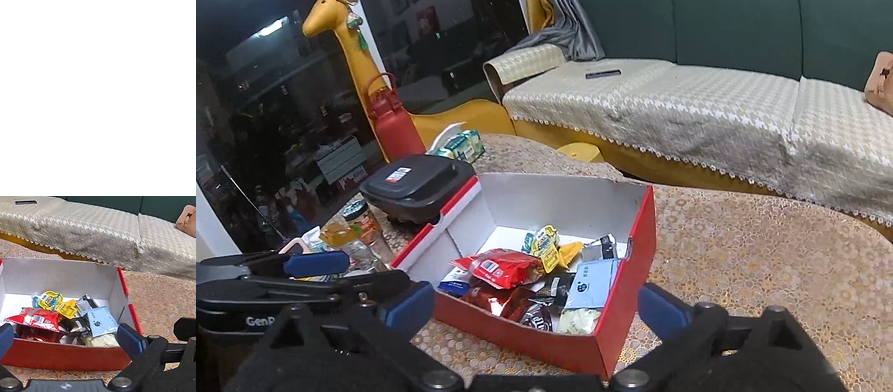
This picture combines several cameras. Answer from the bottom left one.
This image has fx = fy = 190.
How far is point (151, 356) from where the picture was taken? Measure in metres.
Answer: 0.085 meters
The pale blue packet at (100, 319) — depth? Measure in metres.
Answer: 0.390 meters
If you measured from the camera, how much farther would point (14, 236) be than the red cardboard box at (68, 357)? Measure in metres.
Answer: 0.828 meters
